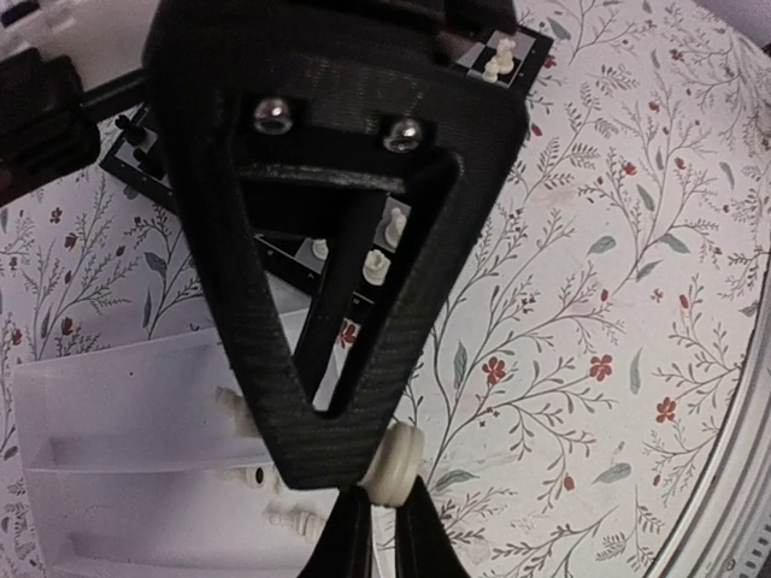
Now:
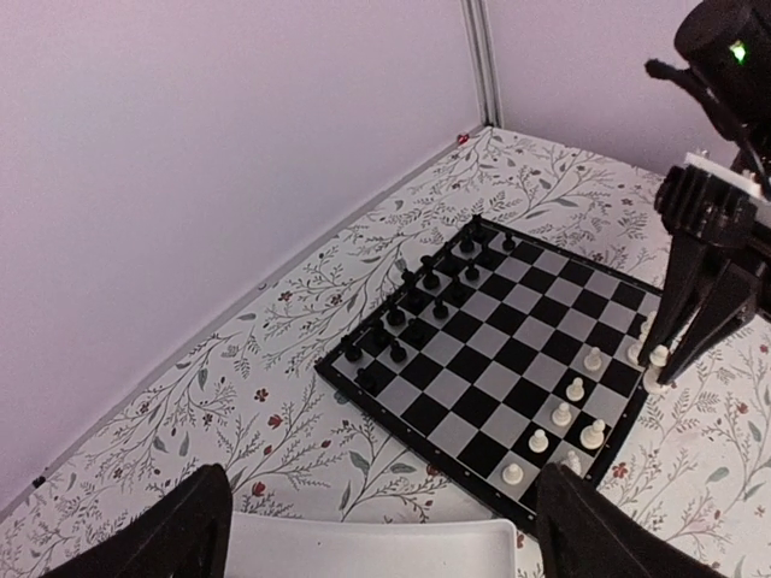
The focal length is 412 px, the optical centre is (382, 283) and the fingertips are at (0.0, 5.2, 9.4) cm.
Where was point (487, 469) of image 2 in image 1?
[294, 245]
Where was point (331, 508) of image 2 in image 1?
[136, 327]
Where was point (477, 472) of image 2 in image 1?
[283, 250]
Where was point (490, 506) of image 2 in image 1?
[304, 291]
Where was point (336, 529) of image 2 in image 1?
[144, 351]
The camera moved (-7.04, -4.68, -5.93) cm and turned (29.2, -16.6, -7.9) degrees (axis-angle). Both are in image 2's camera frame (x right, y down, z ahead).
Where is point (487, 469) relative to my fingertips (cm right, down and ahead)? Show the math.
Match in image 1: (294, 245)
Lens distortion: too large to triangulate
Estimated depth ≈ 29.7 cm
Right of the camera ≈ 8.3 cm
Down from the camera ≈ 14.7 cm
From the fingertips = (right, down, depth) - fingertips = (8.3, 14.7, 29.7) - (0.0, 5.2, 9.4) = (8.3, 9.5, 20.3) cm
Between the fingers? no
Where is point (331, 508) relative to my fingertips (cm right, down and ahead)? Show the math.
Match in image 1: (136, 327)
Lens distortion: too large to triangulate
Estimated depth ≈ 31.8 cm
Right of the camera ≈ -4.4 cm
Down from the camera ≈ 19.5 cm
From the fingertips = (right, down, depth) - fingertips = (-4.4, 19.5, 31.8) - (0.0, 5.2, 9.4) = (-4.4, 14.3, 22.4) cm
Between the fingers? no
